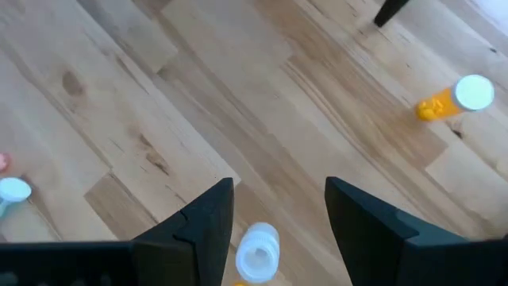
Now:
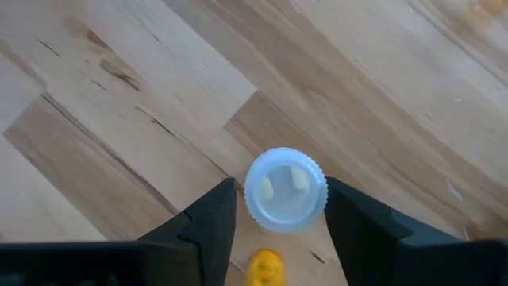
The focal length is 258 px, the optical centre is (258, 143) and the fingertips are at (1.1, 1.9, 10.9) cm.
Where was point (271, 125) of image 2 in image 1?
[252, 207]
